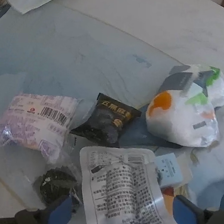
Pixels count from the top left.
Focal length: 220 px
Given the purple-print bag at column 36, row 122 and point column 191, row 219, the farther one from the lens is the purple-print bag at column 36, row 122.
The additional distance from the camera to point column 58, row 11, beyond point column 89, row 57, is 7.3cm.
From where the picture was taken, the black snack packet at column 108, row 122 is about 22.0cm away.
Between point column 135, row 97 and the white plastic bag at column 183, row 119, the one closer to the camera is the white plastic bag at column 183, row 119.
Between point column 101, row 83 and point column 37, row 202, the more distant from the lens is point column 101, row 83.
